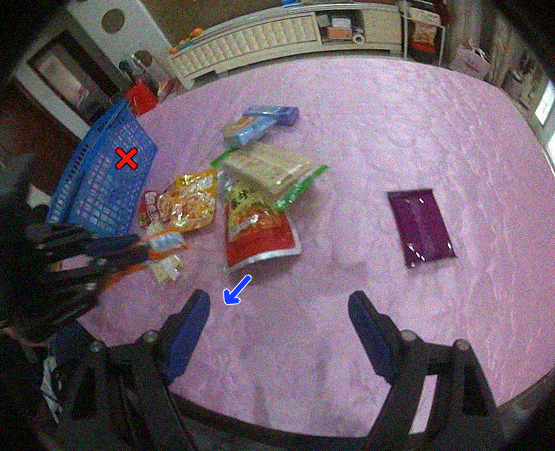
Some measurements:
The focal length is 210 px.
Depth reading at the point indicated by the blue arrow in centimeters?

20.4 cm

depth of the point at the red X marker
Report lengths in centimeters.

25.9 cm

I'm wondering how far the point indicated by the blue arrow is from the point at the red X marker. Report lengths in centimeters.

27.5 cm

